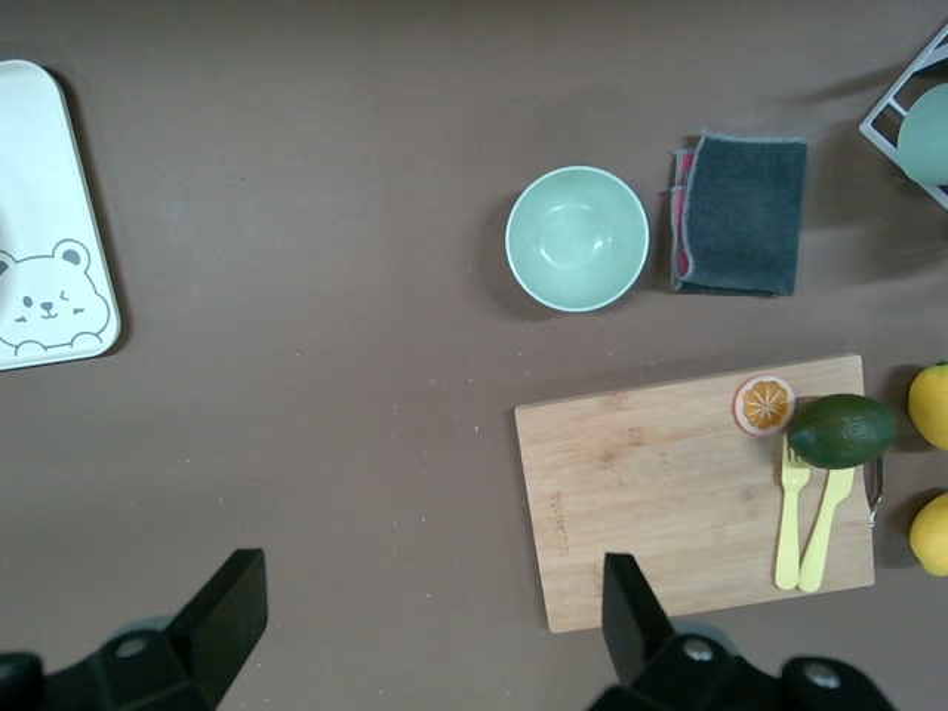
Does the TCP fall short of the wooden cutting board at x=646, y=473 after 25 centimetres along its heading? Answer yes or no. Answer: Yes
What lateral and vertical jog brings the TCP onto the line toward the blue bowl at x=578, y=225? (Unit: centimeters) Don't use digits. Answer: Ten centimetres to the right, then fourteen centimetres up
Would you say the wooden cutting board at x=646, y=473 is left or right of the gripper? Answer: Right
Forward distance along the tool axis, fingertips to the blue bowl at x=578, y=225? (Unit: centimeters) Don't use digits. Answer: Thirty-seven centimetres
